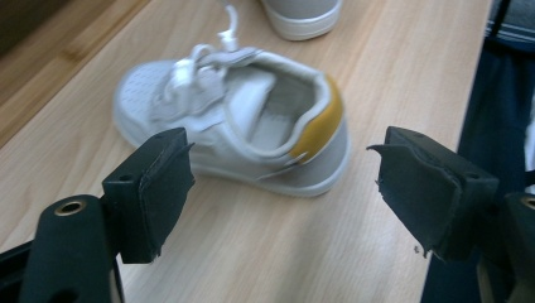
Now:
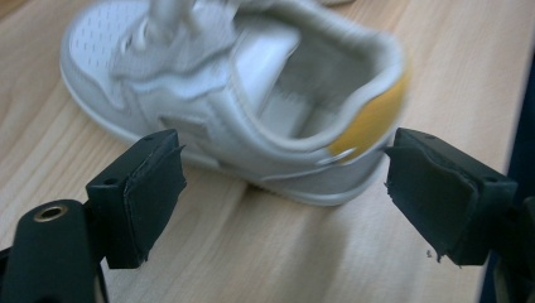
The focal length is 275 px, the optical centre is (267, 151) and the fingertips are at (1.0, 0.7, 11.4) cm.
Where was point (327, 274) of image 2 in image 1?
[317, 257]
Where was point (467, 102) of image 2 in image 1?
[423, 105]
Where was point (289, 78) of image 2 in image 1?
[275, 105]
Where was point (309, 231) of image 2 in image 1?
[299, 218]
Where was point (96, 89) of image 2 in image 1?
[139, 129]
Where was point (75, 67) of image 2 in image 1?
[123, 114]
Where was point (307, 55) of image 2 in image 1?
[285, 88]
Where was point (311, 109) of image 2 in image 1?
[292, 125]
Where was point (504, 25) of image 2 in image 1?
[453, 38]
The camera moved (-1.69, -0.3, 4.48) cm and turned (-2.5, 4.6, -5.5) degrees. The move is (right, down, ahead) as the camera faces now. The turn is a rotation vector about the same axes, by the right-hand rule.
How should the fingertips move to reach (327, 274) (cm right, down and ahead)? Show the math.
Match in image 1: (317, 257)
Lens distortion: small
Without the rotation = (317, 257) rotated by (2.5, -4.6, 5.5) degrees = (284, 246)
Parallax in x = 284 - 327 = -43 px
Pixels from centre = 284 - 267 = 17 px
Depth = (focal length * move right - pixels from centre * move ahead) / parallax = (275 * (-1.69) - 17 * 4.48) / (-43) = (-464.75 - 76.16) / (-43) = -540.91 / (-43) = 12.6 cm
Right of the camera = (x - centre x) * depth / focal length = (327 - 267) * 12.6 / 275 = 2.7 cm
Down from the camera = (y - centre y) * depth / focal length = (274 - 151) * 12.6 / 275 = 5.6 cm
Offset = (right, down, depth) - fingertips = (2.7, 5.6, 12.6) - (1.0, 0.7, 11.4) = (1.7, 4.9, 1.2) cm
Between the fingers? no
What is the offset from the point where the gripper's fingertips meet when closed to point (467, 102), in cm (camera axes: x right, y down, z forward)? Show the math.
Match in image 1: (423, 105)
Lens distortion: small
Without the rotation = (423, 105) rotated by (2.5, -4.6, 5.5) degrees = (400, 108)
Parallax in x = 400 - 467 = -67 px
Pixels from centre = 400 - 267 = 133 px
Depth = (focal length * move right - pixels from centre * move ahead) / parallax = (275 * (-1.69) - 133 * 4.48) / (-67) = (-464.75 - 595.84) / (-67) = -1060.59 / (-67) = 15.8 cm
Right of the camera = (x - centre x) * depth / focal length = (467 - 267) * 15.8 / 275 = 11.5 cm
Down from the camera = (y - centre y) * depth / focal length = (102 - 151) * 15.8 / 275 = -2.8 cm
Offset = (right, down, depth) - fingertips = (11.5, -2.8, 15.8) - (1.0, 0.7, 11.4) = (10.5, -3.5, 4.4) cm
Between the fingers? no
